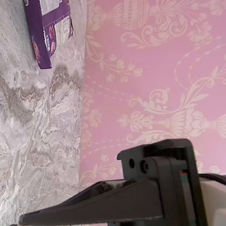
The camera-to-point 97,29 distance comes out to 77.3 cm.
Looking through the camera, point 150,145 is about 17.7 cm away.
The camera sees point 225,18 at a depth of 73.4 cm.
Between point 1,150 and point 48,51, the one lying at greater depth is point 48,51.
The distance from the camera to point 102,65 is 77.8 cm.
